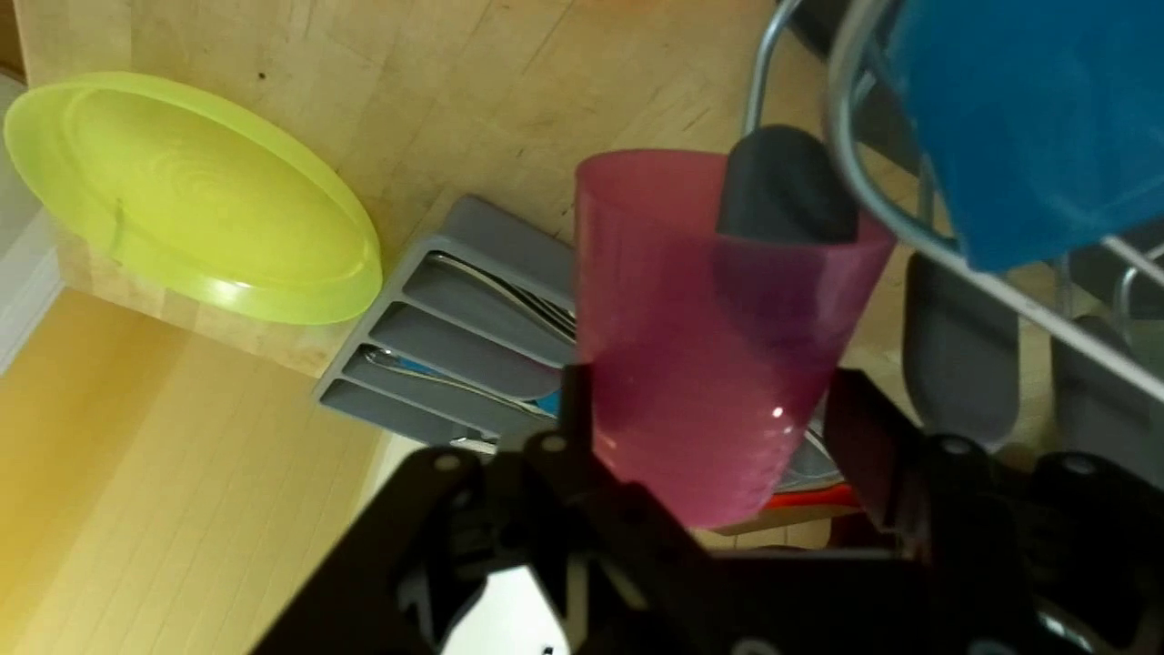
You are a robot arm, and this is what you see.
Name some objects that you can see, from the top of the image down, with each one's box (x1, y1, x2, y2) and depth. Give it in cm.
- metal wire dish rack: [745, 0, 1164, 402], 10.9 cm
- yellow plastic plate: [5, 72, 382, 325], 37.5 cm
- gray cutlery tray: [315, 196, 574, 445], 49.6 cm

